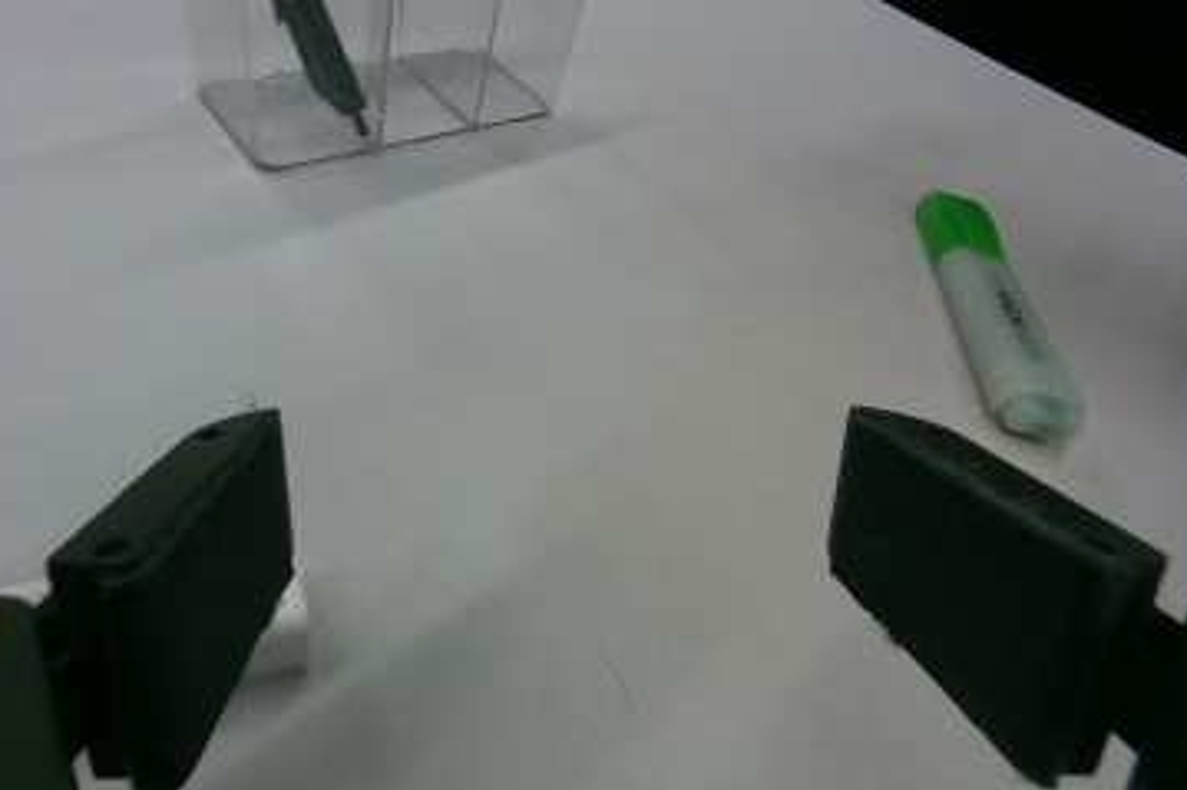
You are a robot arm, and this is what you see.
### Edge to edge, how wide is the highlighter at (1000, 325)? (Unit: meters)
0.027 meters

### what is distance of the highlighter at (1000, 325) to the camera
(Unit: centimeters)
23.4 centimeters

